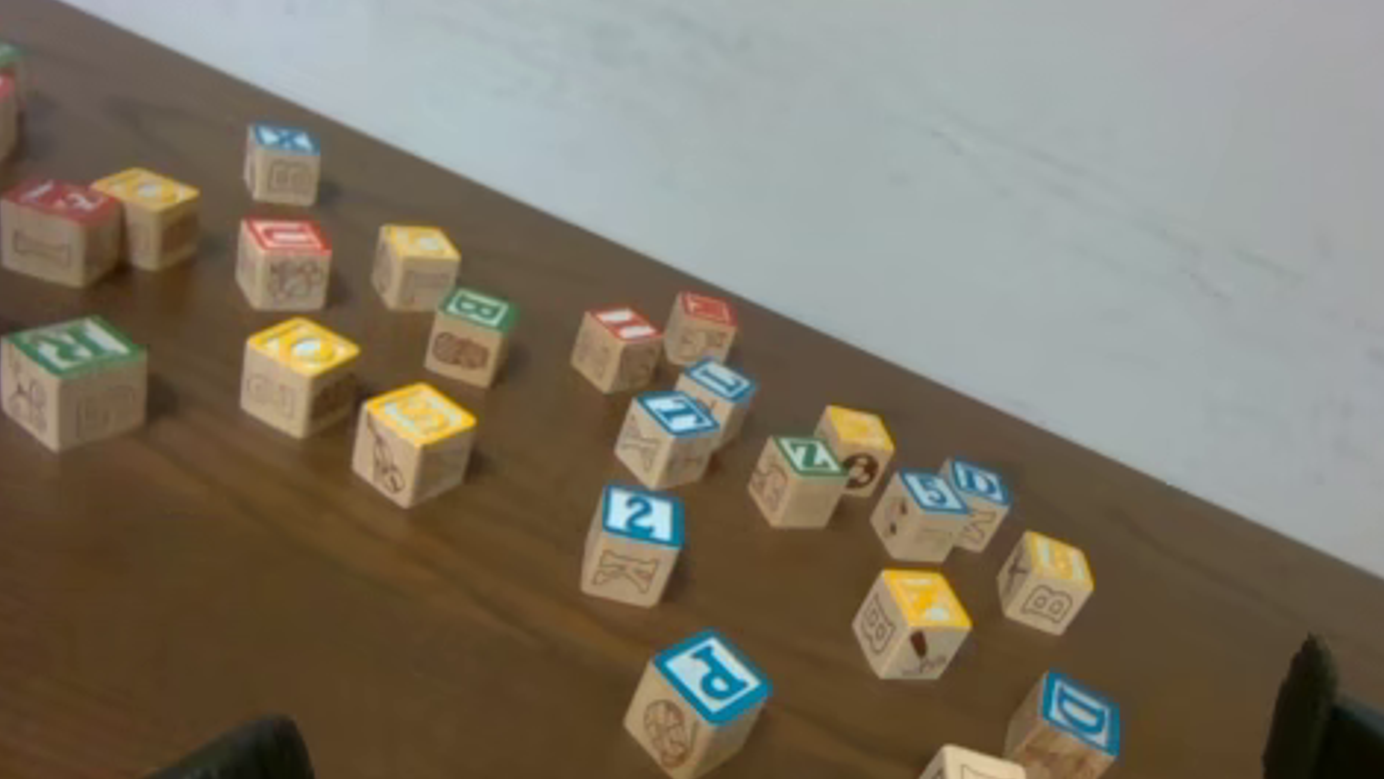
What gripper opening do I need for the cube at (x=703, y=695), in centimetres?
4
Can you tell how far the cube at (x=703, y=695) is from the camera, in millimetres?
289
